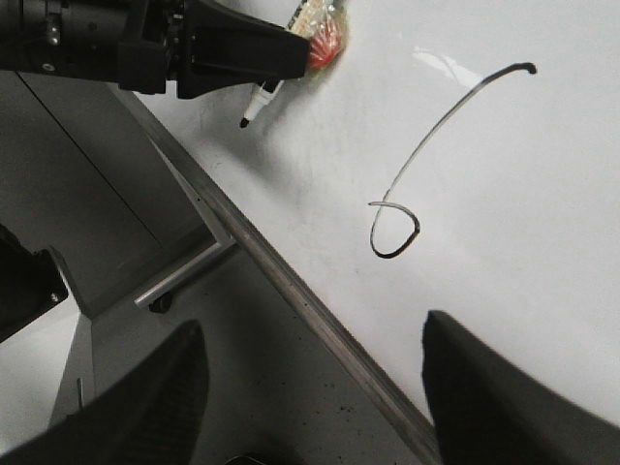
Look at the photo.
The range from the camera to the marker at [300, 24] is twenty-seven centimetres.
